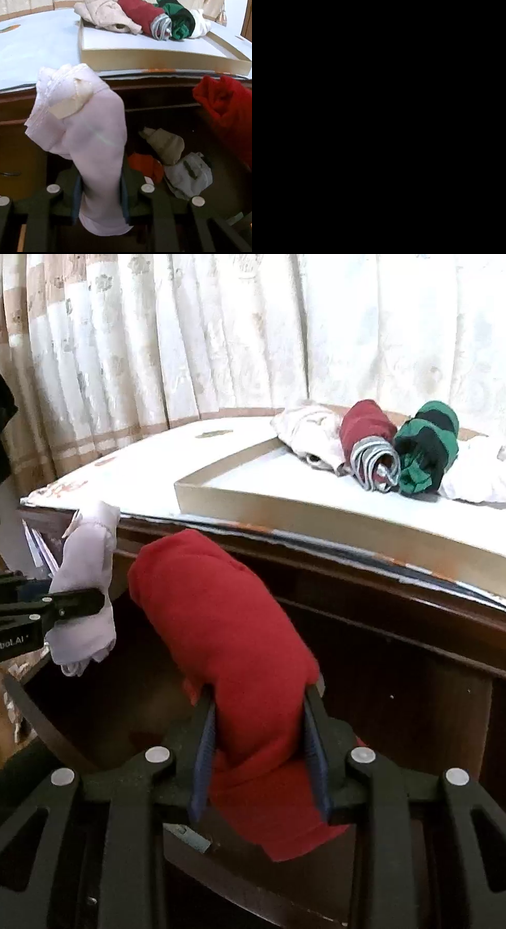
Prompt: I need to know which is nearer the camera, the open drawer at pixel (228, 199) or the surface at (195, 35).
Response: the open drawer at pixel (228, 199)

Prompt: which is nearer, the rolled pale pink underwear at pixel (89, 125) or the beige roll at pixel (166, 144)
Response: the rolled pale pink underwear

Prompt: From the camera, how far is the surface at (62, 15), in centimeters?
Response: 42.7 centimeters

Prompt: Which sits further from the lens, the surface at (141, 14) or the shallow gold-edged tray at pixel (160, 59)?
Response: the surface at (141, 14)

Prompt: Find which of the surface at (138, 239) and the surface at (170, 35) lies farther from the camera.
Response: the surface at (170, 35)

